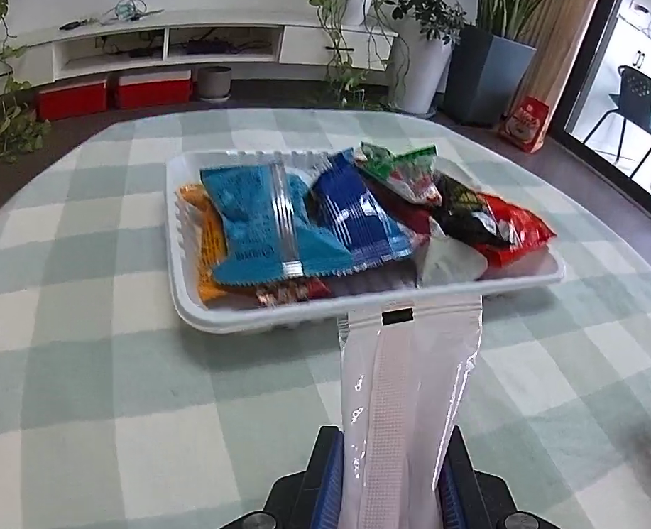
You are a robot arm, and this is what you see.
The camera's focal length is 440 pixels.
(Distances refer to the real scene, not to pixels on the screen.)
Q1. Please estimate how far the point at x=623, y=145 lies from the point at x=617, y=82. Spell it out.
A1. Four hundred forty millimetres

Q2. is the point at x=199, y=128 closer than 200 millimetres to the camera
(yes/no)
A2. No

Q3. From where this photo was taken, how far away is the point at x=273, y=235? Spell it out.
A3. Two hundred thirty-six millimetres

Q4. For this image, determine the depth of the point at x=644, y=512. Spell it out.
A4. One hundred sixty-nine millimetres

